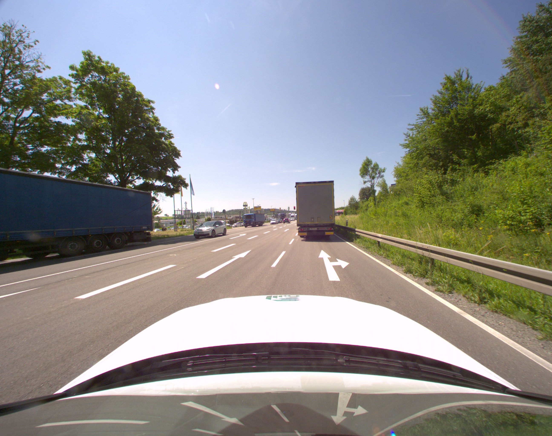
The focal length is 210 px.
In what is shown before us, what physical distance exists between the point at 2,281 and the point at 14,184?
5279 mm

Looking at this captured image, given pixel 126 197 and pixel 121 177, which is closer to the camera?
pixel 126 197

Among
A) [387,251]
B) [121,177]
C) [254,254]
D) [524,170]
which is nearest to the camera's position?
[387,251]

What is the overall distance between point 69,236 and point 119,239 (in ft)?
9.61

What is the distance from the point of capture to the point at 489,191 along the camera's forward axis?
11.6 m

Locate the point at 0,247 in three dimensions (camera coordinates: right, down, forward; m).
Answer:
(-11.77, 1.29, 8.70)

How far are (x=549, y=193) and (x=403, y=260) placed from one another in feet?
21.7

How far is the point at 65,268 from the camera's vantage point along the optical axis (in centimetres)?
751

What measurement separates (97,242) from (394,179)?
5817cm

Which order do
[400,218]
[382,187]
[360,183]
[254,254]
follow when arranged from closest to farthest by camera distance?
[254,254]
[400,218]
[360,183]
[382,187]

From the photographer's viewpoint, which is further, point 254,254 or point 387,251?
point 254,254

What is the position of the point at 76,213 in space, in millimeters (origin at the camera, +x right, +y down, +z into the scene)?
(-10962, -185, 11119)

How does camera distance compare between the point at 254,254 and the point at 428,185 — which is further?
the point at 428,185

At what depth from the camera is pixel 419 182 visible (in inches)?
878

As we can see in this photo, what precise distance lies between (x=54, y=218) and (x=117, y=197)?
3.71 metres

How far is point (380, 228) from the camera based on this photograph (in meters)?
17.4

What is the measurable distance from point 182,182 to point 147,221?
10971 mm

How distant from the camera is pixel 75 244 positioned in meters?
11.1

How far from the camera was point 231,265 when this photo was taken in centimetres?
696

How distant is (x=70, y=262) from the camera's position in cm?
892

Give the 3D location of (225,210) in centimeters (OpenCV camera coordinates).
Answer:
(-1340, -155, 5092)

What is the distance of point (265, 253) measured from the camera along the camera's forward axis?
911 centimetres

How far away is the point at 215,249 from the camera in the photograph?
10.9 m
